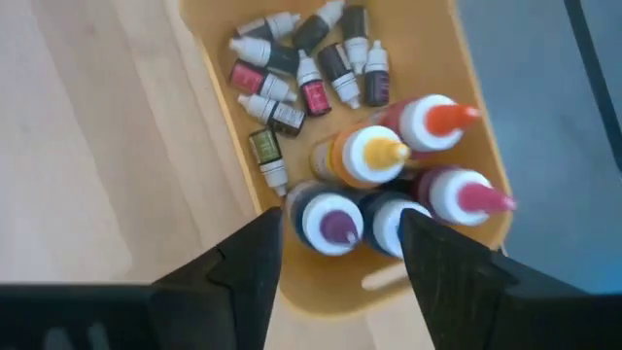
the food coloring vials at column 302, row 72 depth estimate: 22 cm
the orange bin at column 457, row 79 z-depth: 19 cm
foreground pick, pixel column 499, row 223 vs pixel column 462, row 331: pixel column 462, row 331
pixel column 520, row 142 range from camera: 124 cm
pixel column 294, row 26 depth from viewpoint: 23 cm
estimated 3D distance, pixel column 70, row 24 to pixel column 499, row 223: 30 cm
